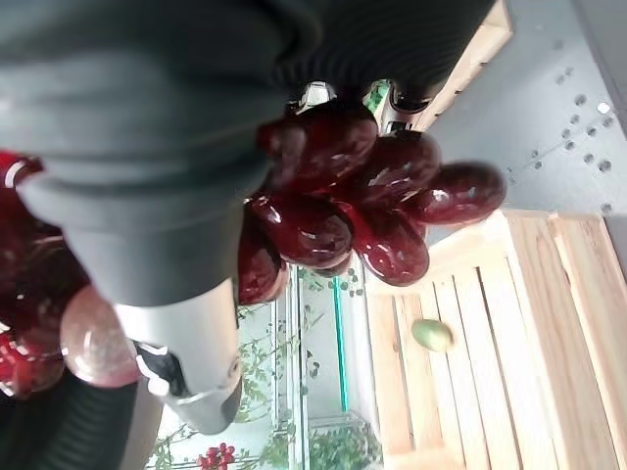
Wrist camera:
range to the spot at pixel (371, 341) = 23.8 in.
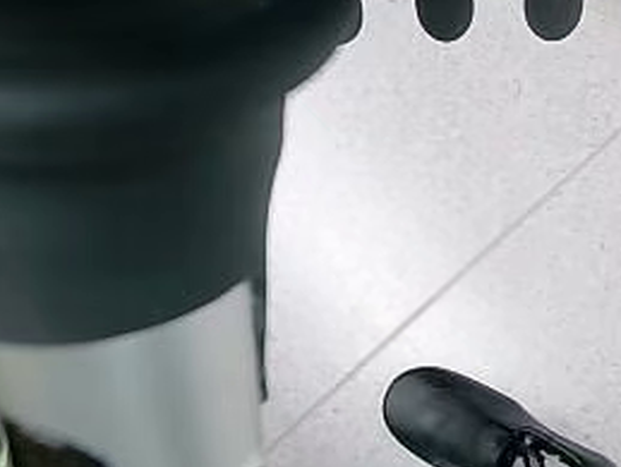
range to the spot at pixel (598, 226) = 22.5 in.
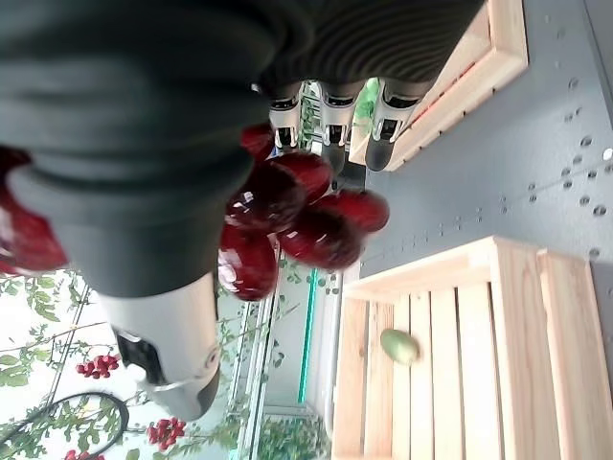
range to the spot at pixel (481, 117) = 20.8 in.
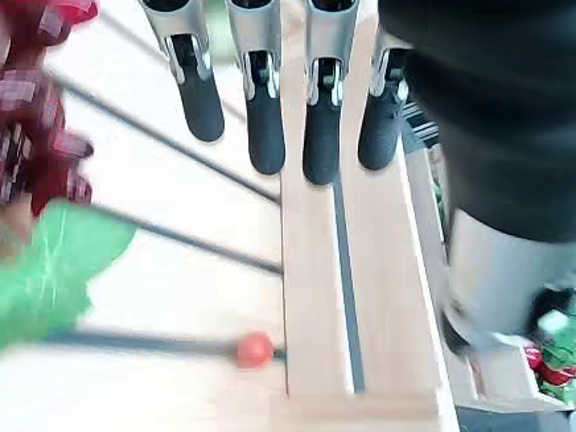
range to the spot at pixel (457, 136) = 3.1 in.
